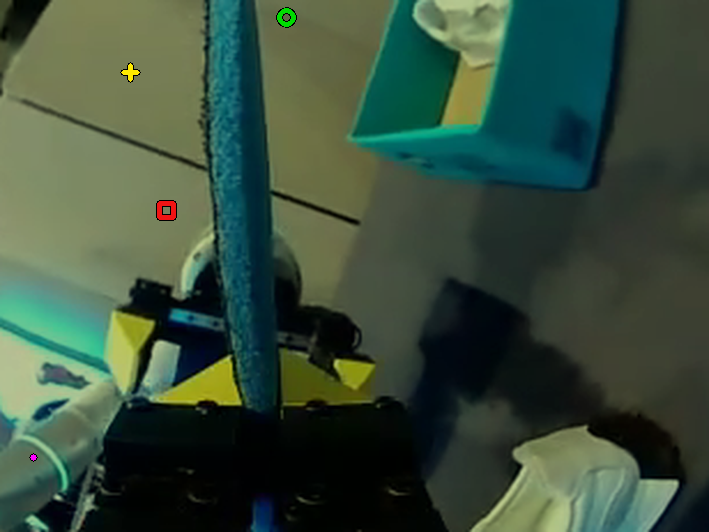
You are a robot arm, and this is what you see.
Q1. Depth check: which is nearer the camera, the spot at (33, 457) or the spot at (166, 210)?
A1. the spot at (33, 457)

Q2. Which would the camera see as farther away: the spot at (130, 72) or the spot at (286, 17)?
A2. the spot at (286, 17)

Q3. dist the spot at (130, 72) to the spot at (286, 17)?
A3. 0.67 meters

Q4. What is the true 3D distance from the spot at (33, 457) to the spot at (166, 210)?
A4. 1.25 meters

